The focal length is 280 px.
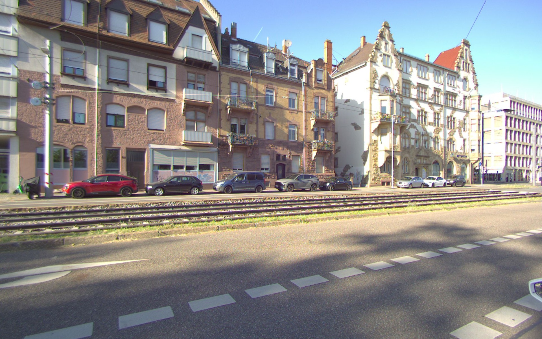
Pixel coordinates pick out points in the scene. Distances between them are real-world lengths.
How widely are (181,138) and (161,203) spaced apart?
12.7 metres

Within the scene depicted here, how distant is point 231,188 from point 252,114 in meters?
8.78

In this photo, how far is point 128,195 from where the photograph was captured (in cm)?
1807

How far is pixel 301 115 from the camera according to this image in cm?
3171

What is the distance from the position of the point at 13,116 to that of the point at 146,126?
27.9 feet

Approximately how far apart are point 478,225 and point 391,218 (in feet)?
7.53

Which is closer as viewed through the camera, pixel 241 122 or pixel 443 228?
pixel 443 228

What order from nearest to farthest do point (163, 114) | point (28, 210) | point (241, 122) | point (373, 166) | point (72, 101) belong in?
point (28, 210)
point (72, 101)
point (163, 114)
point (241, 122)
point (373, 166)

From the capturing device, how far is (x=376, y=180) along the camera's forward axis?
3759 cm

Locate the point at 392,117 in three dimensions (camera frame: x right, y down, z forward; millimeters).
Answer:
(16158, -7010, 37726)

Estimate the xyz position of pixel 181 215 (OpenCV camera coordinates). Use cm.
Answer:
(-329, 151, 997)

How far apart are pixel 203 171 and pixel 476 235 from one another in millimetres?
22604

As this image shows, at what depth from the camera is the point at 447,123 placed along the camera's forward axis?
4716cm

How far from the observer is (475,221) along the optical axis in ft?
27.7

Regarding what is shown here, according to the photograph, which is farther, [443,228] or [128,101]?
[128,101]

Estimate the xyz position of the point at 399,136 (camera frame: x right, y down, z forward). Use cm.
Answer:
(1831, -496, 4034)

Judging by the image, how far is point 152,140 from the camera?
23.9 m

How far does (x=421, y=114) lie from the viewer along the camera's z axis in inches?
1706

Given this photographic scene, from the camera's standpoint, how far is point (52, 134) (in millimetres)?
20513

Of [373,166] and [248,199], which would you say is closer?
[248,199]

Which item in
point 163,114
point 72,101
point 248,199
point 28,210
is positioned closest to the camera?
point 28,210

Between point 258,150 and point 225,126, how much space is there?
4.09 meters

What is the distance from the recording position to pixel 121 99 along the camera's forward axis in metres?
22.7
